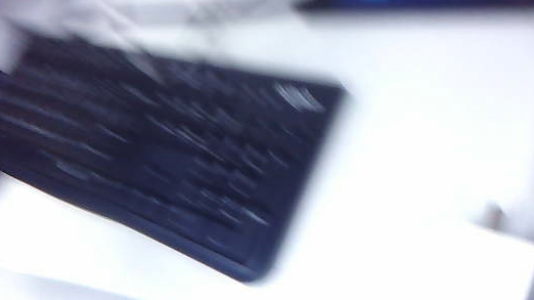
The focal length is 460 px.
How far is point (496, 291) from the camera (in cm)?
21.9
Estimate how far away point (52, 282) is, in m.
0.401
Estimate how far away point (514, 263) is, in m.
0.214
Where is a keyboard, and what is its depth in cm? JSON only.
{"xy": [191, 153], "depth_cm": 33.8}
